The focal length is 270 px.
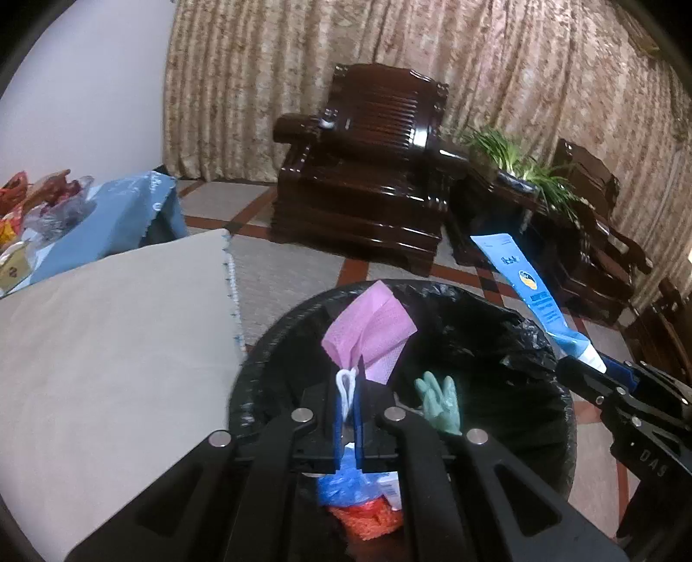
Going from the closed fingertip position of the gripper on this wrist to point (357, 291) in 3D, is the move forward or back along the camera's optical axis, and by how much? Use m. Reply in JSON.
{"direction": "forward", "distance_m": 0.176}

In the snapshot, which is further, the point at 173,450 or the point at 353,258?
the point at 353,258

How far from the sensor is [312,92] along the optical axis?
1.406 meters

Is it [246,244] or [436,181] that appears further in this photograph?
[246,244]

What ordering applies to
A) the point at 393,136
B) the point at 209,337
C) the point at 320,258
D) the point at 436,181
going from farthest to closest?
1. the point at 393,136
2. the point at 320,258
3. the point at 436,181
4. the point at 209,337

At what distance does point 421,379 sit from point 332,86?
5.316 ft

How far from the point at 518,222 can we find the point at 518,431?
1854 mm

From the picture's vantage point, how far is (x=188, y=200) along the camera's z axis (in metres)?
1.572

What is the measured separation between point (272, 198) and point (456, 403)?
1.722 metres

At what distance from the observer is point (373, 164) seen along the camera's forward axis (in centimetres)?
140.5

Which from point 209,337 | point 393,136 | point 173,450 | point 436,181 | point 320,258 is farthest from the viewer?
point 393,136

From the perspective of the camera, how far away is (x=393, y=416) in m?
0.075

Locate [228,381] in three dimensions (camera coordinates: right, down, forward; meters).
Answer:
(-0.115, 0.084, 0.230)

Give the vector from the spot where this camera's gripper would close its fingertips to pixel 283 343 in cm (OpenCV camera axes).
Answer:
(-5.9, 1.1, 11.1)

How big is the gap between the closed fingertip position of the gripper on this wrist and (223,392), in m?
0.156

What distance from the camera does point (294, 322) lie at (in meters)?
0.259

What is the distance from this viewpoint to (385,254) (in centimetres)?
127.3

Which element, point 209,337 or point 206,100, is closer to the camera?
point 209,337

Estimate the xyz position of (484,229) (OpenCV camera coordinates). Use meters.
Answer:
(0.727, -0.342, 1.235)

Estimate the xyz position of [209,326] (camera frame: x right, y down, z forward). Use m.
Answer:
(-0.156, 0.036, 0.273)

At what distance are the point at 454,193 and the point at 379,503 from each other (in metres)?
1.725

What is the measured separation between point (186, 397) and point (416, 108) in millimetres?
1685

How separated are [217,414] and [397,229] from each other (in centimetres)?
104.2

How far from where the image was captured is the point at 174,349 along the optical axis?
23.9 centimetres

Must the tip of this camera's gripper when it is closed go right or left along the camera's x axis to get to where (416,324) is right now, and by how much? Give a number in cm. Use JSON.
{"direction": "right", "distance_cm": 9.0}

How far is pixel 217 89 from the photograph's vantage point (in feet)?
4.539

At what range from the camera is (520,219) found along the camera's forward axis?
1577 mm
